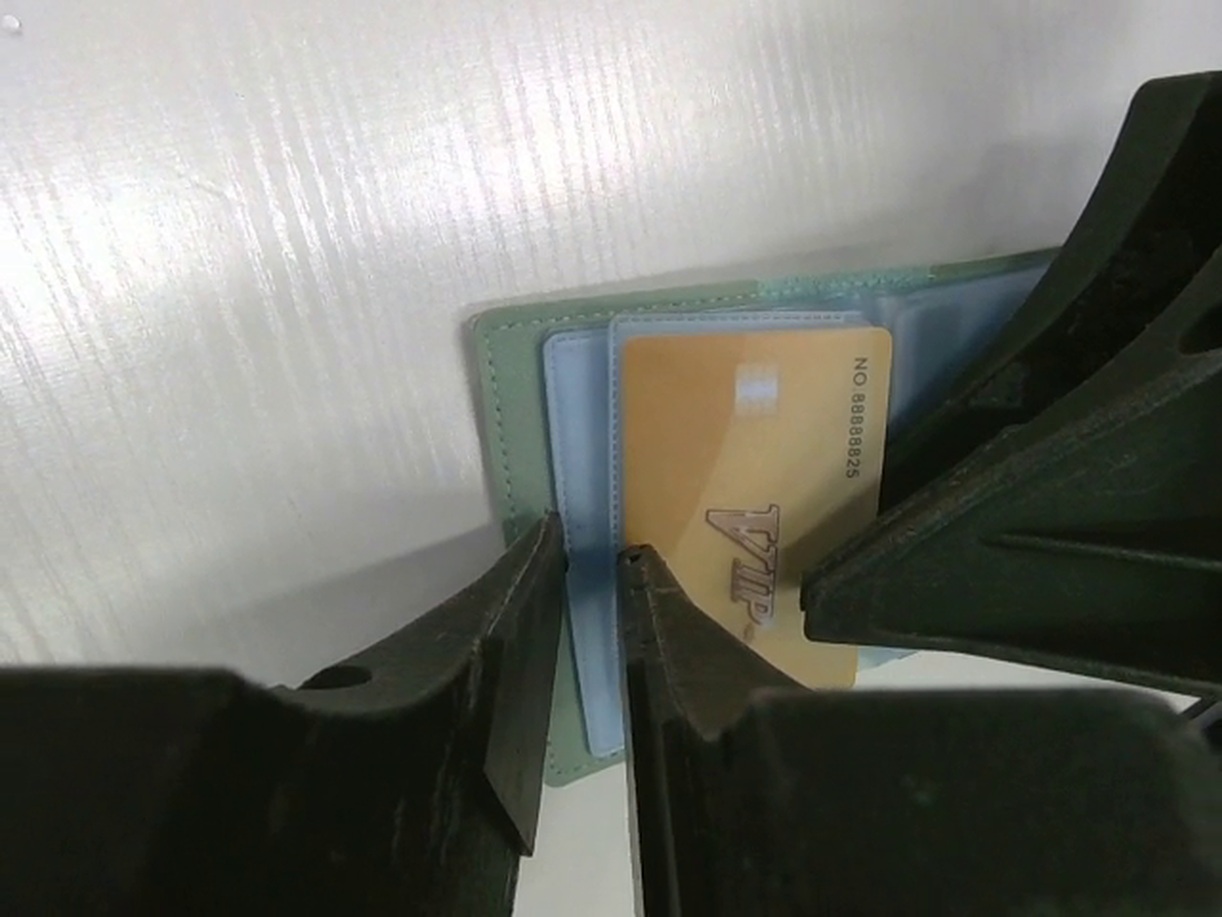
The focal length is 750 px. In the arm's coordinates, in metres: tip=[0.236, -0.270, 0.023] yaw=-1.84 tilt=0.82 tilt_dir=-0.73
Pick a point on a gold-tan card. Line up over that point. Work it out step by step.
Gold-tan card: at (753, 430)
Going straight down, the gripper lands at: (575, 556)
Gap right in the picture: about 0.033 m
Gap up in the picture: about 0.026 m
Picture right, in the arm's axes = (cos(yaw), sin(yaw)) = (cos(-1.84), sin(-1.84)) = (-0.266, -0.964)
Picture up, in the arm's axes = (-sin(yaw), cos(yaw)) = (0.964, -0.266)
Move = gap right * picture right + gap up * picture up = 0.033 * (-0.266, -0.964) + 0.026 * (0.964, -0.266) = (0.016, -0.039) m
New position = tip + move = (0.236, -0.270) + (0.016, -0.039) = (0.252, -0.309) m
Length of the move = sqrt(0.016^2 + (-0.039)^2) = 0.042 m
Lined up to begin with (within 0.02 m)? 0.042 >= 0.02, so no
